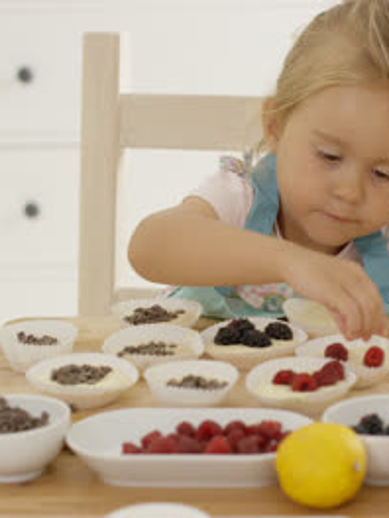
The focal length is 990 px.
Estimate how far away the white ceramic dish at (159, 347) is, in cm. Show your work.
Opposite edges: (106, 353), (199, 332)
Real span ≈ 11.4 cm
Span in pixels = √((199 - 106)² + (353 - 332)²) = 95 px
Distance from the camera = focal length · real span / span in pixels = 990 · 11.4 / 95 = 118.8 cm
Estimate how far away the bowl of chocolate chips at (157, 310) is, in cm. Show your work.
Opposite edges: (111, 311), (202, 313)
Real span ≈ 11.7 cm
Span in pixels = √((202 - 111)² + (313 - 311)²) = 91 px
Distance from the camera = focal length · real span / span in pixels = 990 · 11.7 / 91 = 127.3 cm
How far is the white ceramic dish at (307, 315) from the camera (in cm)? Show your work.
Opposite edges: (287, 299), (334, 334)
Real span ≈ 7.7 cm
Span in pixels = √((334 - 287)² + (334 - 299)²) = 59 px
Distance from the camera = focal length · real span / span in pixels = 990 · 7.7 / 59 = 129.2 cm
